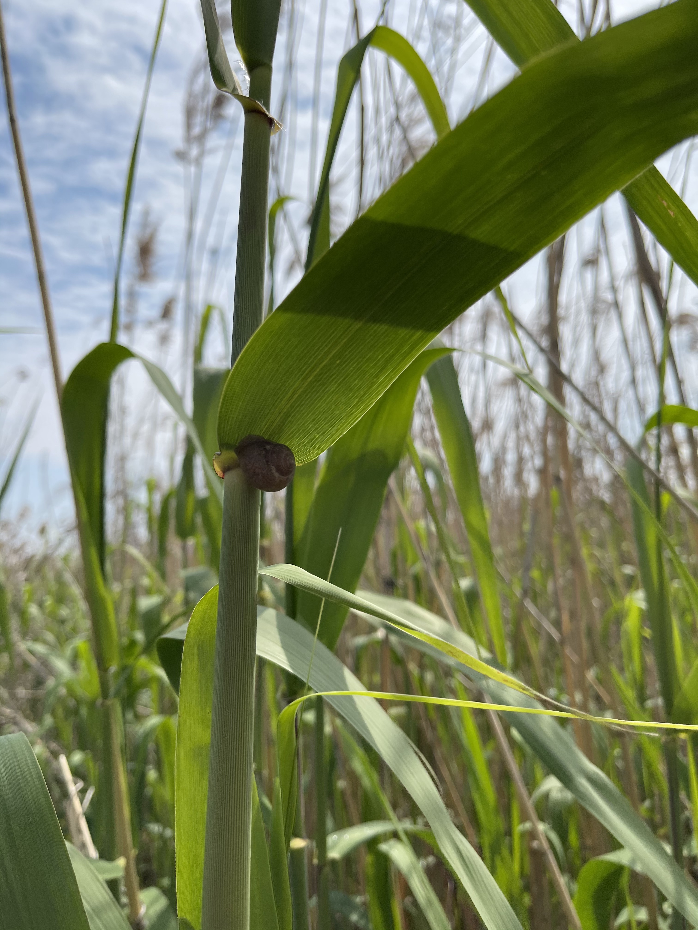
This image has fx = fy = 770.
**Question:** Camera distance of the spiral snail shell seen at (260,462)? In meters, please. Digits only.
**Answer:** 0.184

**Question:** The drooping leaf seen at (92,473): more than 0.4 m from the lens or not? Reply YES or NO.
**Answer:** NO

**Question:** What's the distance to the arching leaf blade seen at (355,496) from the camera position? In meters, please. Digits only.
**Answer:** 0.301

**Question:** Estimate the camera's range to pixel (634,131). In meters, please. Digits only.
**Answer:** 0.158

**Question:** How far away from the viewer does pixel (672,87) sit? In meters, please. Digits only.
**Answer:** 0.153

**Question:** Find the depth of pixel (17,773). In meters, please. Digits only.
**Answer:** 0.208

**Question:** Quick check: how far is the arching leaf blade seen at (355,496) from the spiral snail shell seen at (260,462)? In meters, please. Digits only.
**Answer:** 0.120

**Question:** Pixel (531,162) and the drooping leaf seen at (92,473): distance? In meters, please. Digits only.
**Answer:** 0.233

